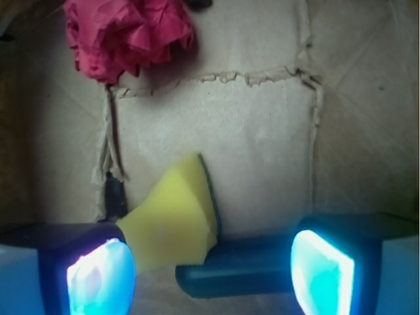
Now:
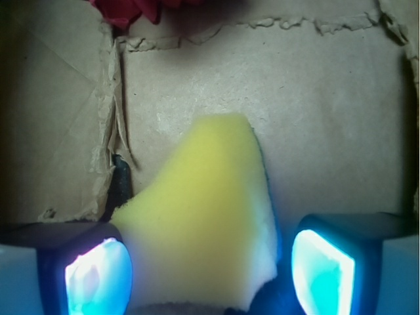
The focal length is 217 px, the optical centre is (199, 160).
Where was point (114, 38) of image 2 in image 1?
[106, 89]
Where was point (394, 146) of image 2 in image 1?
[302, 168]
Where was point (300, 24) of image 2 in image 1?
[234, 79]
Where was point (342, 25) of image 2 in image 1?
[266, 79]
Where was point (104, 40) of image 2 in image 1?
[100, 91]
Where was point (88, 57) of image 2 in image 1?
[92, 100]
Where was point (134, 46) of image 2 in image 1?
[121, 95]
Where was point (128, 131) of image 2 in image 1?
[120, 154]
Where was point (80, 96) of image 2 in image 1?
[88, 128]
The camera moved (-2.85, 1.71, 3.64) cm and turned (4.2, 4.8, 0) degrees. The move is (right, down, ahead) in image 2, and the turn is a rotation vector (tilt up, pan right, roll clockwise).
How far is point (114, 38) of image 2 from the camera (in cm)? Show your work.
In image 1: (106, 89)
Lens distortion: too large to triangulate
Depth by eye ≈ 8.6 cm
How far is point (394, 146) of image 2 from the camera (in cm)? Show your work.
In image 1: (302, 168)
Lens distortion: too large to triangulate
Depth by eye ≈ 7.2 cm
